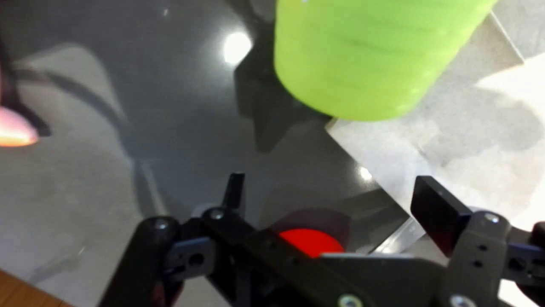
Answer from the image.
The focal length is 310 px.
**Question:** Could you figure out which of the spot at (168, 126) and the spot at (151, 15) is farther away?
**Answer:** spot at (168, 126)

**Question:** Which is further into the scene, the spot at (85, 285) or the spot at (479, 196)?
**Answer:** spot at (85, 285)

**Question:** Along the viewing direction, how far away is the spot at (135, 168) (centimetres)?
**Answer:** 20.5

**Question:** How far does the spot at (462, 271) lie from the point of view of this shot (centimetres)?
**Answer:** 7.9

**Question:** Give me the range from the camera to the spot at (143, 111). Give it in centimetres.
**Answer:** 18.0

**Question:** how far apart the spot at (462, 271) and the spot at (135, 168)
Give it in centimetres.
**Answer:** 18.8

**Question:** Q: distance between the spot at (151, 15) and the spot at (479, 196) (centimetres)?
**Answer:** 20.5

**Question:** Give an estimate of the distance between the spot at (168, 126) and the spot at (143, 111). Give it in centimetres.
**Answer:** 1.6

